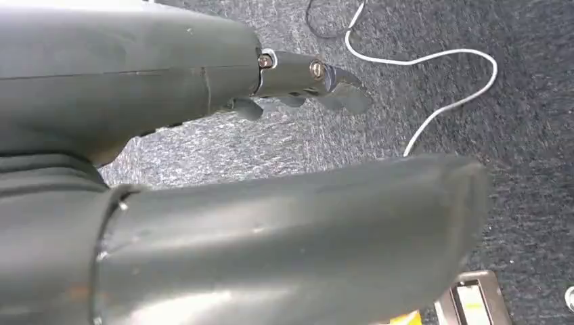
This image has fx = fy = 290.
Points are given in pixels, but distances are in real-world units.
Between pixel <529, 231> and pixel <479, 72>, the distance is 142 millimeters.
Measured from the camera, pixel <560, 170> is 231 millimeters away.
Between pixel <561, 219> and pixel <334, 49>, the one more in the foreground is pixel <561, 219>.
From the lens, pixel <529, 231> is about 225 millimeters away.
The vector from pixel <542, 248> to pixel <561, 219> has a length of 27 millimeters.
